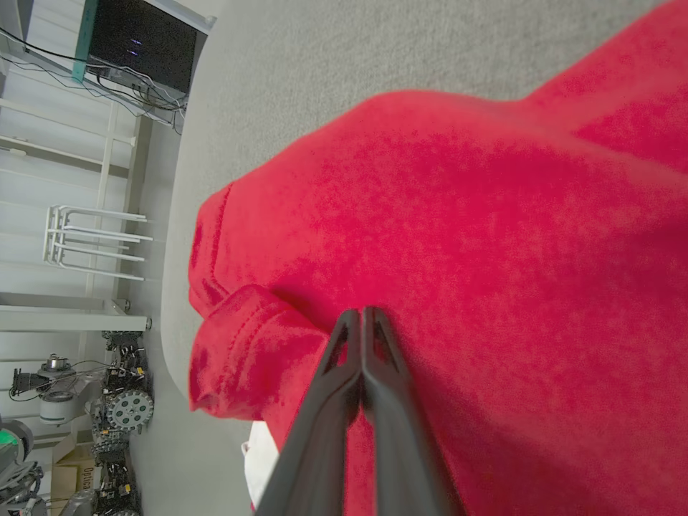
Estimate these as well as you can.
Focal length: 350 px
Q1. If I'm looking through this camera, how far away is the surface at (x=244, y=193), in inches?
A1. 5.8

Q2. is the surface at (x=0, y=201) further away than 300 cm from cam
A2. Nope

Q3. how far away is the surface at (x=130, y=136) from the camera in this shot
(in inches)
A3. 93.8

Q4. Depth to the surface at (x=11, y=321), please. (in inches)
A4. 71.5

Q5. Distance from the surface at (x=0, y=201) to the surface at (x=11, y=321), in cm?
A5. 78.4

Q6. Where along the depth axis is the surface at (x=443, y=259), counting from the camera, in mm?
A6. 92

